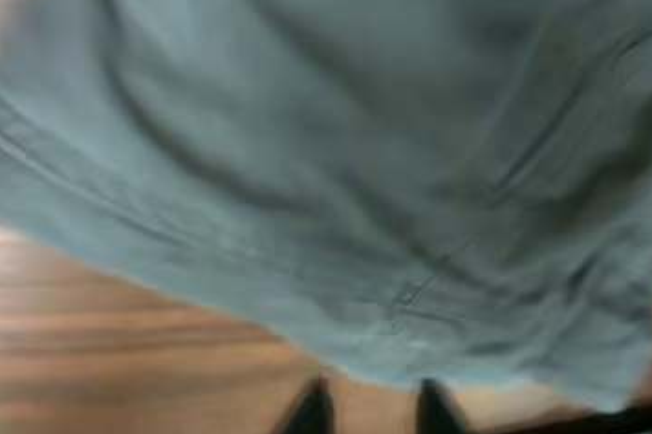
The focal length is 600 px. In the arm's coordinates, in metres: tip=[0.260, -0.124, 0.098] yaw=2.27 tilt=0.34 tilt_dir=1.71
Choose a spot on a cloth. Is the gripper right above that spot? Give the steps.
Cloth: pixel (383, 97)
Where the gripper would land: (268, 91)
Error right in the image: about 0.038 m
Error up in the image: about -0.008 m
Image right, in the arm's axes = (cos(yaw), sin(yaw)) = (cos(2.27), sin(2.27)) = (-0.644, 0.765)
Image up, in the arm's axes = (-sin(yaw), cos(yaw)) = (-0.765, -0.644)
Move = error right * image right + error up * image up = 0.038 * (-0.644, 0.765) + (-0.008) * (-0.765, -0.644) = (-0.018, 0.034) m
Target = tip + move = (0.260, -0.124) + (-0.018, 0.034) = (0.242, -0.090) m
Distance to move = sqrt((-0.018)^2 + 0.034^2) = 0.038 m
Lined up (within 0.02 m)? 0.038 >= 0.02, so no
